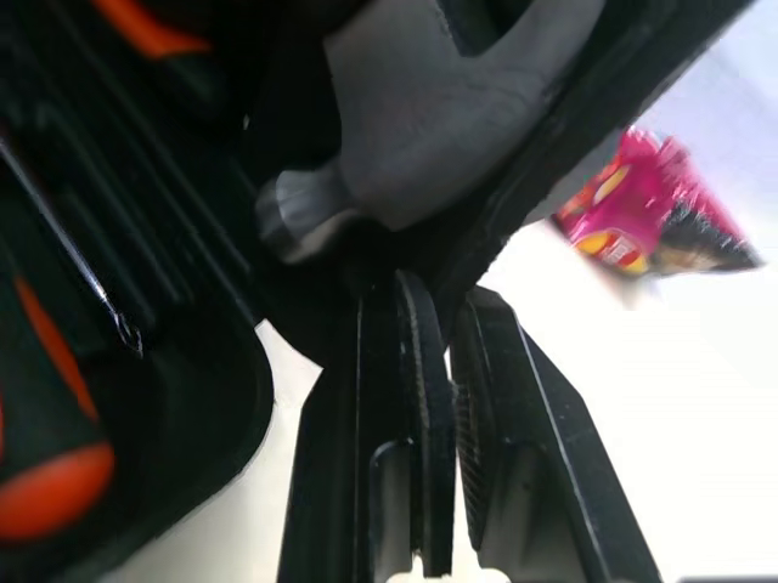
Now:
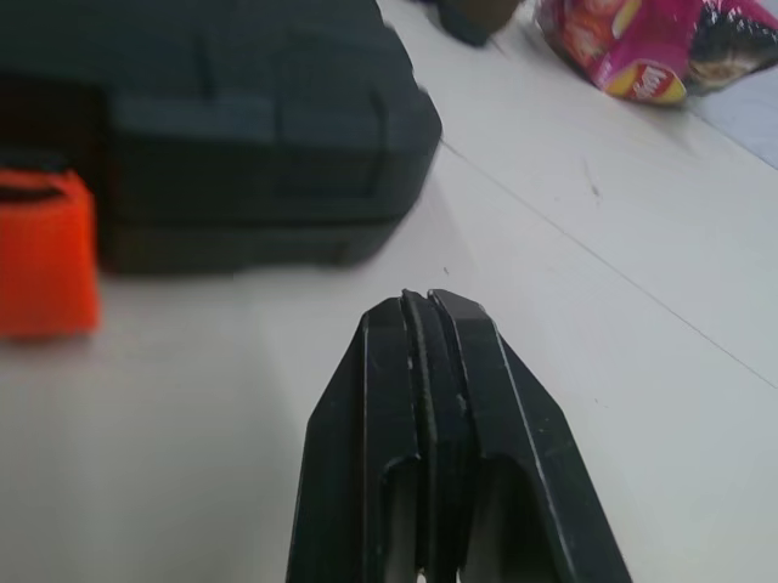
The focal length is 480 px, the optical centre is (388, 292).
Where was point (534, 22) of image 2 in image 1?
hidden
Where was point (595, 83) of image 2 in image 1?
[568, 237]
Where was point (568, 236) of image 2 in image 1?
hidden
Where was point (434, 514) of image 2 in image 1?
on the gripper
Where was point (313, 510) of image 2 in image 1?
on the gripper
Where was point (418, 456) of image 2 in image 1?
on the gripper
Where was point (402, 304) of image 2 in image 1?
on the gripper
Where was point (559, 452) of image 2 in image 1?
on the gripper
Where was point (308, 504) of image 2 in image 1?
on the gripper
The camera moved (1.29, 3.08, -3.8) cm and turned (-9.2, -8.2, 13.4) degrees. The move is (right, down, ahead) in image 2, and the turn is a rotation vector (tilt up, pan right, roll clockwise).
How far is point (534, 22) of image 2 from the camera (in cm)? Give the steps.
Match in image 1: hidden, so can't triangulate
Estimated depth ≈ 47.5 cm
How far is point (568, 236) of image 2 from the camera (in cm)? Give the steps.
Match in image 1: hidden, so can't triangulate
Estimated depth ≈ 28.4 cm
